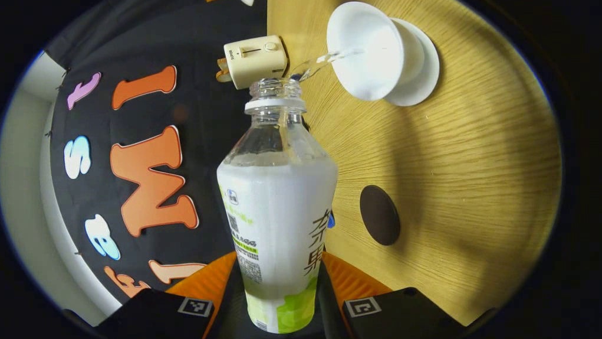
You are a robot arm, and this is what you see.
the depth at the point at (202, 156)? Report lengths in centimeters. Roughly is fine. ~55 cm
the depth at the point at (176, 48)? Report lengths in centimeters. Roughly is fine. ~38 cm
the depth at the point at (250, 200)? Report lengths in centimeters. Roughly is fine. ~7 cm
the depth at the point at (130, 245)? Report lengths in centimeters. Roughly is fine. ~40 cm
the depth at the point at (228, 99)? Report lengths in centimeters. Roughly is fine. ~51 cm
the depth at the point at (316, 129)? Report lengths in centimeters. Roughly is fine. ~40 cm
